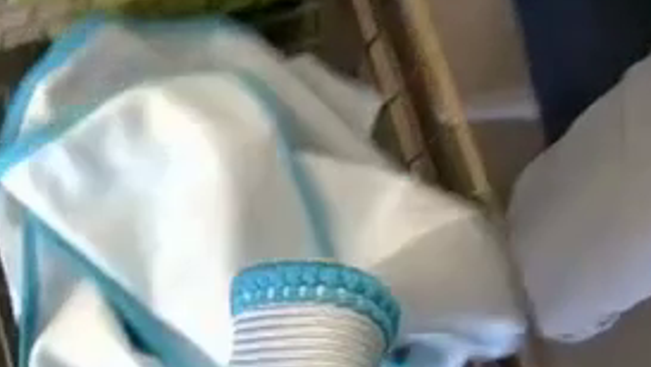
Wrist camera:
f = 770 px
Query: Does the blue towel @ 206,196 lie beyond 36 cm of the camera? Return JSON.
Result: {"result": false}
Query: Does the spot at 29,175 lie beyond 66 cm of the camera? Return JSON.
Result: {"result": false}
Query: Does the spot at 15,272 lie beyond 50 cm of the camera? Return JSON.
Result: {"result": false}
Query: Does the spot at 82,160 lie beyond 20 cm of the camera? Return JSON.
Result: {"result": true}
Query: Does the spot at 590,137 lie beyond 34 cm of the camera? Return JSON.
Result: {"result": true}
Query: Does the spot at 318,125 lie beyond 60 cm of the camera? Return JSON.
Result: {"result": false}
